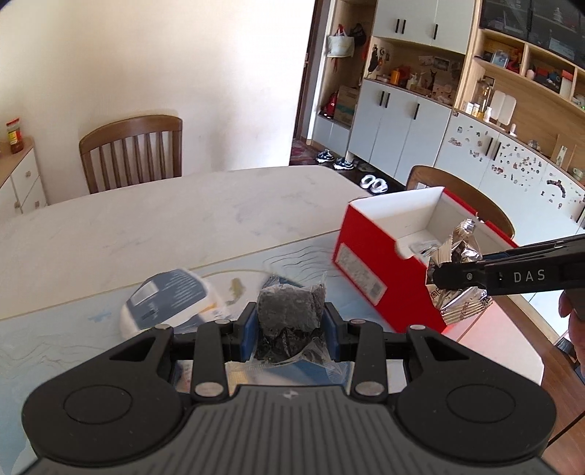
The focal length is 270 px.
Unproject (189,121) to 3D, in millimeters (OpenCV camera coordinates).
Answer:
(-448, -543, 1080)

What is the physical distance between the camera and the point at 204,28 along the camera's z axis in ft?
2.718

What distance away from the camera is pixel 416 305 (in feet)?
0.985

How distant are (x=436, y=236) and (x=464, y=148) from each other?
5.227 feet

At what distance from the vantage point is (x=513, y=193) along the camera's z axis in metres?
1.363

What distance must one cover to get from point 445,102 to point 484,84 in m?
0.411

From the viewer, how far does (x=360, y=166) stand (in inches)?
107.42

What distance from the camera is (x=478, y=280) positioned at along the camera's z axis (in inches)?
5.82

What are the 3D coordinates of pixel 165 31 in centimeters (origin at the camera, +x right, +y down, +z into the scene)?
(-49.6, -84.3, 75.6)

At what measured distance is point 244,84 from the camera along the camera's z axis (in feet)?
3.584

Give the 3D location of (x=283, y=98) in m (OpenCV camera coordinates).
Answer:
(-0.029, -0.725, 1.238)

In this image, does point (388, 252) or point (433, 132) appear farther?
point (433, 132)

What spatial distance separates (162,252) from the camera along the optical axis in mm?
396

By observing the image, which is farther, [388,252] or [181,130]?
[181,130]

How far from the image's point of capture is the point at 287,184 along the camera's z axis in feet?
2.057

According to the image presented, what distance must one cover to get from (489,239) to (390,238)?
0.912ft

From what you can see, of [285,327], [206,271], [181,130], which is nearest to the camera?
[285,327]

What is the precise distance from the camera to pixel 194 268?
0.382 m

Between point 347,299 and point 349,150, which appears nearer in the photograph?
point 347,299

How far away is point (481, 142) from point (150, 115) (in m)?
2.007

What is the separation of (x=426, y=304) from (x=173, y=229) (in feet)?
1.327

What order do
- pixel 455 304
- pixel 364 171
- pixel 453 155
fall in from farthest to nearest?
pixel 364 171 → pixel 453 155 → pixel 455 304

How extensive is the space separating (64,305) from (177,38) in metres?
1.064
